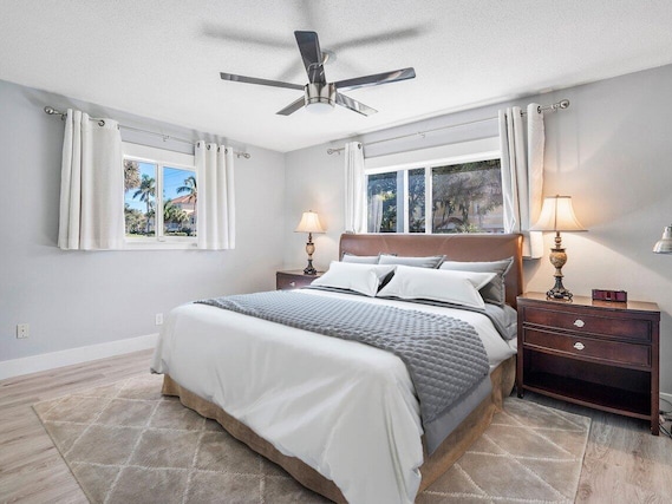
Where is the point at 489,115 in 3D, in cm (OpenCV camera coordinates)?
(146, -130, 343)

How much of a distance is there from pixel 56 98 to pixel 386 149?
327 cm

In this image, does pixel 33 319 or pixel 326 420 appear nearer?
pixel 326 420

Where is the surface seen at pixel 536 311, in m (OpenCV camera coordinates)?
(1.46, 0.43, 2.63)

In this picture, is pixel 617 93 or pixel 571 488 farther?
pixel 617 93

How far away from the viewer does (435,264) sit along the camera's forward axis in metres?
3.31

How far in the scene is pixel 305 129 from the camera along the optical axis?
4.22 meters

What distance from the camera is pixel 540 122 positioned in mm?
3045

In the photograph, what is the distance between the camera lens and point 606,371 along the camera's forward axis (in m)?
2.76

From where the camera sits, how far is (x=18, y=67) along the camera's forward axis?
2807mm

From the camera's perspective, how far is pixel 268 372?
72.9 inches

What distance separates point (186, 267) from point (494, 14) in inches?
150

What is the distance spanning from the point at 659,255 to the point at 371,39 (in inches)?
101

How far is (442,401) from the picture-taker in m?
1.63

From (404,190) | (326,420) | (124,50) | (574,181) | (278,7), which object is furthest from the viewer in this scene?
(404,190)

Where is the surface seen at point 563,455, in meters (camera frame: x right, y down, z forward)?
(1.26, 1.13, 2.00)

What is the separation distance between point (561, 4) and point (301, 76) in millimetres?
1764

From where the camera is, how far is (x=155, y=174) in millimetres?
4110

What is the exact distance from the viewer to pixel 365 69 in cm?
276

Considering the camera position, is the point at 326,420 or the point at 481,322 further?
the point at 481,322

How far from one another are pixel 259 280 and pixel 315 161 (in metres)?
1.82

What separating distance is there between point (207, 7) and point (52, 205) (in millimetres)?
2462

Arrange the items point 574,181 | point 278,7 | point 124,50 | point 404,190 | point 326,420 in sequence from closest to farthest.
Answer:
point 326,420
point 278,7
point 124,50
point 574,181
point 404,190
